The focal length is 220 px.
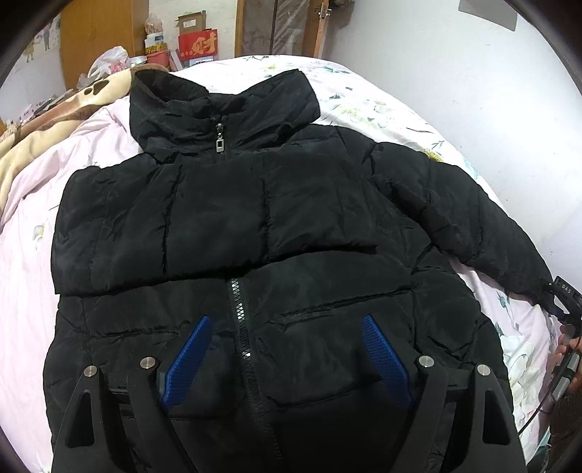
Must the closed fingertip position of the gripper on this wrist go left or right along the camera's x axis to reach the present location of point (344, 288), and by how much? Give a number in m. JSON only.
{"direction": "right", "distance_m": 0.048}

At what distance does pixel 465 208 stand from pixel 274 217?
24.7 centimetres

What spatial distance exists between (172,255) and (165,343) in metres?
0.076

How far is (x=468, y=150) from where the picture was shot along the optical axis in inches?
30.52

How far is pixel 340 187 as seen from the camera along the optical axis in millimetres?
231

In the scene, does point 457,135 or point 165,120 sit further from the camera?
point 457,135

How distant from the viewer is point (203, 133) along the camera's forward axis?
0.858 ft

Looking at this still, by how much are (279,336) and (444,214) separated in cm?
22.8

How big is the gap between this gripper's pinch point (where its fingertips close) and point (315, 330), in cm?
5.0

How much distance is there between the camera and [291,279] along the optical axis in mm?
195

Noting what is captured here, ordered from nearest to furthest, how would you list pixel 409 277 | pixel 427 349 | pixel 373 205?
pixel 427 349, pixel 409 277, pixel 373 205

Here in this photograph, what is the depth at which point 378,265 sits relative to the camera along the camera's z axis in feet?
0.671

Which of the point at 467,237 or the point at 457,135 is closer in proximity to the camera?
the point at 467,237

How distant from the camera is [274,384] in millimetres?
143

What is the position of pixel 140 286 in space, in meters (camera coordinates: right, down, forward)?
(-0.138, 0.030, 0.173)

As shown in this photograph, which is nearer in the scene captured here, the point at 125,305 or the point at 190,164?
the point at 125,305

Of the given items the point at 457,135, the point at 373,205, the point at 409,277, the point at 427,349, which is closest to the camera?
the point at 427,349

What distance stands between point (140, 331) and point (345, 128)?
0.375 m

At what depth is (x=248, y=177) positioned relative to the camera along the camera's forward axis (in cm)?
21.9

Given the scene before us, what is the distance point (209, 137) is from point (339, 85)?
457 millimetres

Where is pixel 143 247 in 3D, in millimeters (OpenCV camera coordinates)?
(-132, -6, 172)

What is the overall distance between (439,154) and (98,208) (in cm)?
52.2

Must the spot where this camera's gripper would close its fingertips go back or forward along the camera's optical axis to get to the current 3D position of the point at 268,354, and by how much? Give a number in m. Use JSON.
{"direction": "forward", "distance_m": 0.026}

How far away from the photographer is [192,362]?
83 millimetres

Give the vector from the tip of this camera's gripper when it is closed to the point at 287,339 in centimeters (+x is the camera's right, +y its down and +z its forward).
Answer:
(-0.1, 3.1, 3.3)

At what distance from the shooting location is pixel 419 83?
893 millimetres

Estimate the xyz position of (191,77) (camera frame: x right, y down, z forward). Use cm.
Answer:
(-34.4, -61.8, 54.6)
